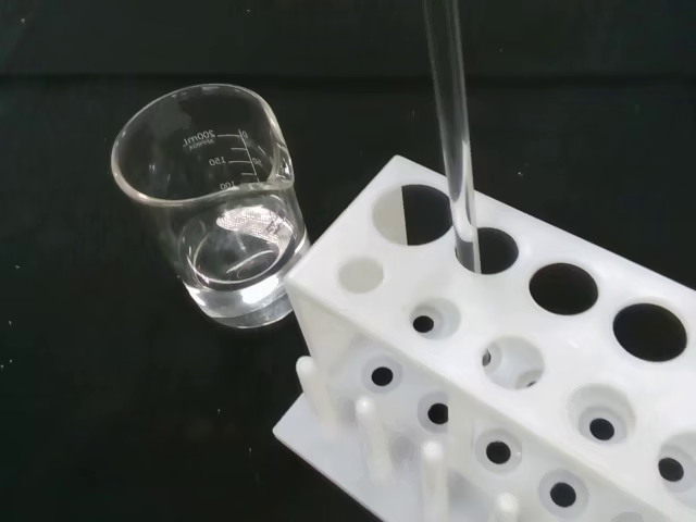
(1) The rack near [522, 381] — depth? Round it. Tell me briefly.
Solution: The estimated depth of the rack near [522, 381] from the camera is 8 inches.
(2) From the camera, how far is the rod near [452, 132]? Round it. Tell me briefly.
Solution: The rod near [452, 132] appears at a camera distance of 7 inches.
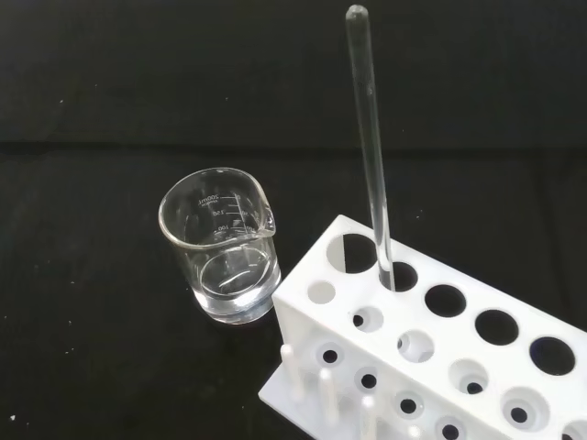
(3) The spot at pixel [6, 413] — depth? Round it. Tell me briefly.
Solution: The estimated depth of the spot at pixel [6, 413] from the camera is 15 inches.
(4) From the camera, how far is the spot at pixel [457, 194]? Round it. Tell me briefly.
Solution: The spot at pixel [457, 194] appears at a camera distance of 18 inches.
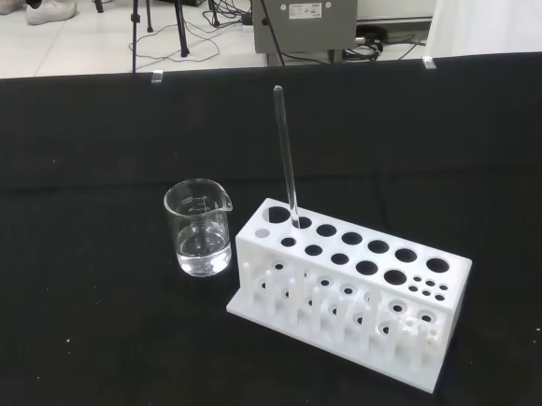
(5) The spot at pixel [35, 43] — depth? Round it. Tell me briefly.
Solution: The estimated depth of the spot at pixel [35, 43] from the camera is 117 inches.
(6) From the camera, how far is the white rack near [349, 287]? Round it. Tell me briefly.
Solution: The white rack near [349, 287] appears at a camera distance of 22 inches.
